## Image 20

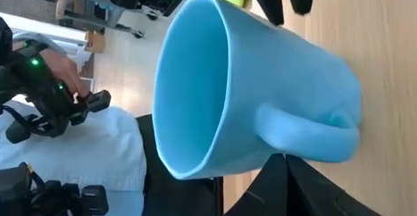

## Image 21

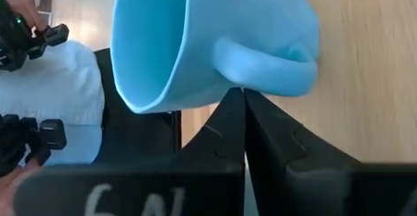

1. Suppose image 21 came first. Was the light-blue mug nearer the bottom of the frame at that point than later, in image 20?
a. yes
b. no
b. no
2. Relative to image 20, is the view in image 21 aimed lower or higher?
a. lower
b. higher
a. lower
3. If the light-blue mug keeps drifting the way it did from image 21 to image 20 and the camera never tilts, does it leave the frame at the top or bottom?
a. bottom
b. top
a. bottom
